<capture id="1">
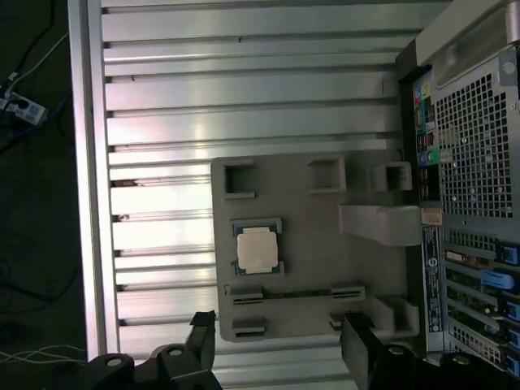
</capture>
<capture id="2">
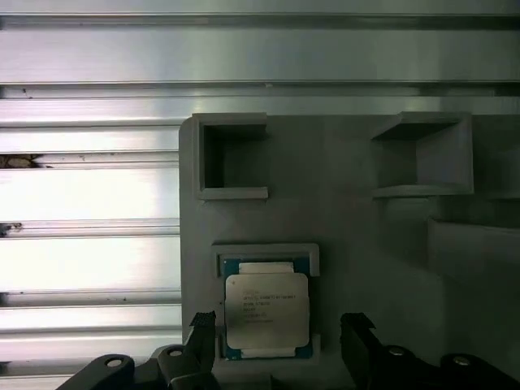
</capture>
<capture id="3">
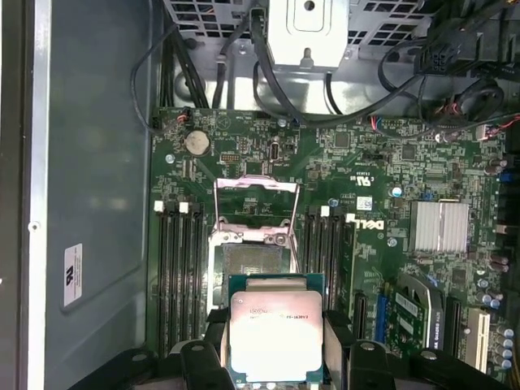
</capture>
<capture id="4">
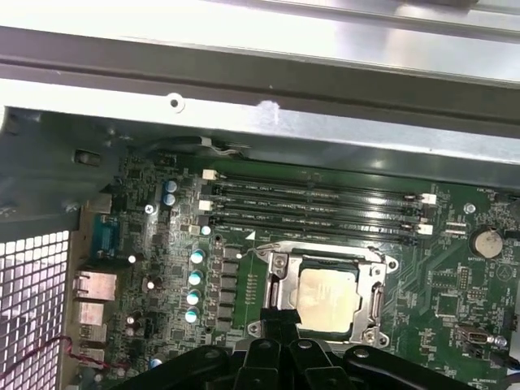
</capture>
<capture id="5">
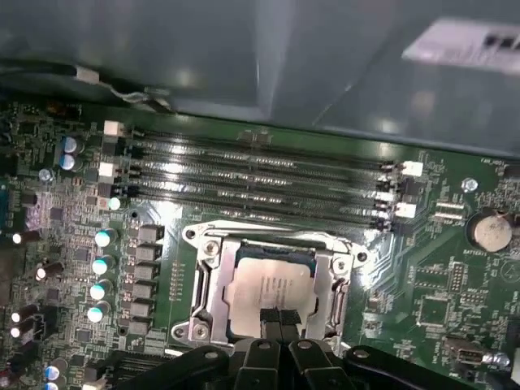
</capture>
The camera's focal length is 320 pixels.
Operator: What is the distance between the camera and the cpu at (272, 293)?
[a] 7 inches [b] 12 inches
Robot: a
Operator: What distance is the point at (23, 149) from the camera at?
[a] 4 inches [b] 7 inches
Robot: b
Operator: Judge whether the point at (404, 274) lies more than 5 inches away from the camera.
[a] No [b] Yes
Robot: b
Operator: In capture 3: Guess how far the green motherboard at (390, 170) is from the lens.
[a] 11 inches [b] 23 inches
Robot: a
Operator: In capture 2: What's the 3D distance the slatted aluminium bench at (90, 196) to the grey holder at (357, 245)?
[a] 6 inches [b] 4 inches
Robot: a
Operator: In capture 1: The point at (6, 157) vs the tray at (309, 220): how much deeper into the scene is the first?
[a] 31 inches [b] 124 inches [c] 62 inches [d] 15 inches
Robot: a
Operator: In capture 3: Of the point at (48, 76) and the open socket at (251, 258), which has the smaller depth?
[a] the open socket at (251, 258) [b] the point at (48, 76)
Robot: b
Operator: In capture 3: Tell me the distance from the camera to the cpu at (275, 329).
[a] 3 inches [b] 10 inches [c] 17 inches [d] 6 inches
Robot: d
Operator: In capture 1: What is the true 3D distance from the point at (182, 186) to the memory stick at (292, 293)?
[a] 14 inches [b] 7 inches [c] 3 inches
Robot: b
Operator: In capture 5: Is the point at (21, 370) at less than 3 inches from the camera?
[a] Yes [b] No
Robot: b
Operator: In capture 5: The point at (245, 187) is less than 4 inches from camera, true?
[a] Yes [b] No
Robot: b
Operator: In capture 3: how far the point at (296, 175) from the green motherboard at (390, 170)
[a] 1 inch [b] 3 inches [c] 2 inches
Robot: b
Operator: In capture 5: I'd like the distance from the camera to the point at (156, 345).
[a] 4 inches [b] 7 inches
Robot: b
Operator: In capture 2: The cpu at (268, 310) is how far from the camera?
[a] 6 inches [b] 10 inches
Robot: a
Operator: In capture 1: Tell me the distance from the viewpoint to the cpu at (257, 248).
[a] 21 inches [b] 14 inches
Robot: b
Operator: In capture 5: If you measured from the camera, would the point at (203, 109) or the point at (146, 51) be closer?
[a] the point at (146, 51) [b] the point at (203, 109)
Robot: a
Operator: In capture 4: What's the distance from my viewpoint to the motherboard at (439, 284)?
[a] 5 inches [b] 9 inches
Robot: b
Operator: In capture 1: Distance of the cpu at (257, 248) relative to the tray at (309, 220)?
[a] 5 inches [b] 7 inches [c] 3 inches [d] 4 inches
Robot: c
